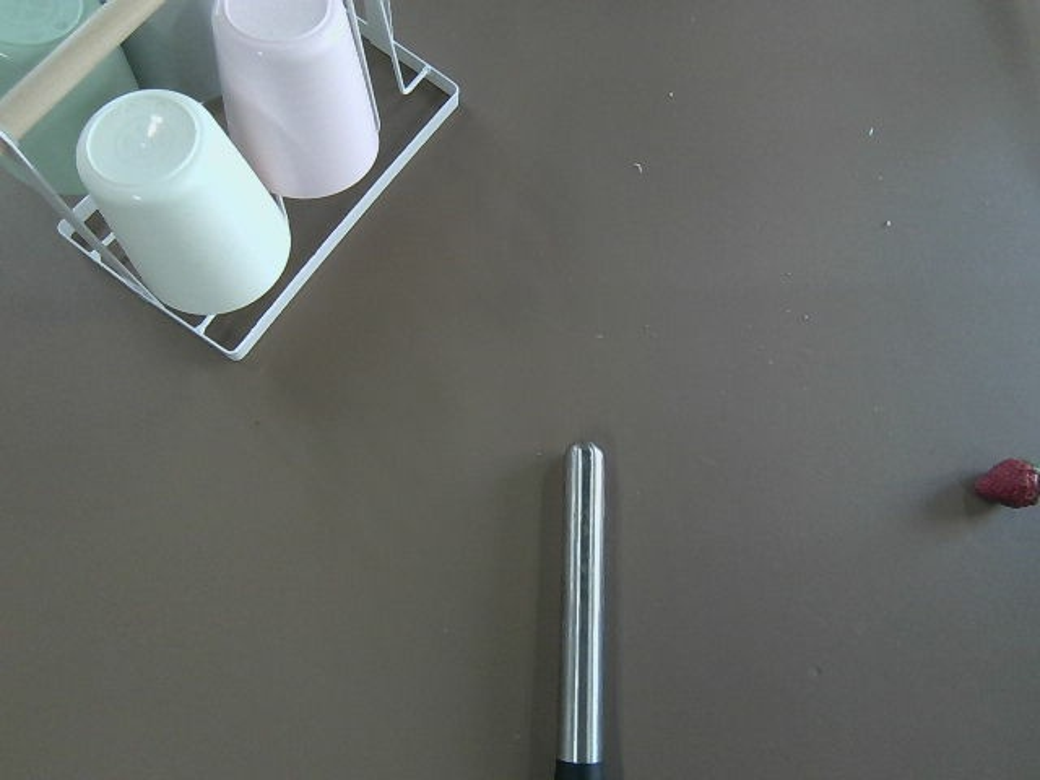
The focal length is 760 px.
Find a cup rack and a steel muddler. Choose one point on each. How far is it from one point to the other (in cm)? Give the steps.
Cup rack: pixel (241, 348), depth ≈ 44.4 cm
Steel muddler: pixel (580, 611), depth ≈ 42.2 cm
Gap in the image plane ≈ 24.7 cm
Depth gap = 44.4 − 42.2 = 2.2 cm
Straight-line distance = √(gap in the image plane² + depth gap²) = √(24.7² + 2.2²) = 24.8 cm
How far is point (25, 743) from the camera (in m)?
0.39
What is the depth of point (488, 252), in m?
0.48
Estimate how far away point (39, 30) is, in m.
0.31
